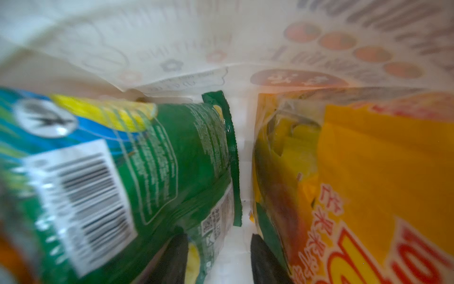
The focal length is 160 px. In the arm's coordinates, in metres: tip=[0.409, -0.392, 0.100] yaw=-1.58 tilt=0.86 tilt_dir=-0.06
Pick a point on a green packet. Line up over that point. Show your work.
Green packet: pixel (120, 175)
Going straight down, the gripper lands at: (216, 240)
Error right in the image ≈ -0.037 m
Error up in the image ≈ 0.026 m
Image right, in the arm's axes = (cos(yaw), sin(yaw)) = (cos(-1.58), sin(-1.58)) = (-0.009, -1.000)
Image up, in the arm's axes = (-sin(yaw), cos(yaw)) = (1.000, -0.009)
Move = error right × image right + error up × image up = -0.037 × (-0.009, -1.000) + 0.026 × (1.000, -0.009) = (0.026, 0.037) m
New position = tip + move = (0.409, -0.392) + (0.026, 0.037) = (0.435, -0.355) m
Length of the move = √(0.026² + 0.037²) = 0.045 m
Lined up already (within 0.02 m)? 0.045 ≥ 0.02, so no
